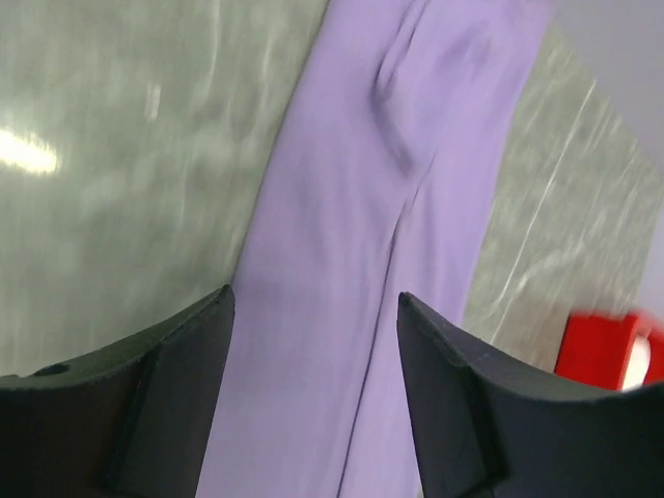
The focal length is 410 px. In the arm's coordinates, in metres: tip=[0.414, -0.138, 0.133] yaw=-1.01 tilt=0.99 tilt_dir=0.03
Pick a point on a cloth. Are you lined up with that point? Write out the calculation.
Cloth: at (375, 204)
Spot straight below the gripper: (202, 267)
Offset right in the image: about 0.135 m
Offset up in the image: about 0.042 m
Image right, in the arm's axes = (cos(yaw), sin(yaw)) = (cos(-1.01), sin(-1.01)) = (0.532, -0.847)
Image up, in the arm's axes = (-sin(yaw), cos(yaw)) = (0.847, 0.532)
Move = offset right * image right + offset up * image up = 0.135 * (0.532, -0.847) + 0.042 * (0.847, 0.532) = (0.107, -0.092) m
New position = tip + move = (0.414, -0.138) + (0.107, -0.092) = (0.521, -0.230) m
Length of the move = sqrt(0.107^2 + (-0.092)^2) = 0.141 m
Lined up (within 0.02 m)? 0.141 >= 0.02, so no
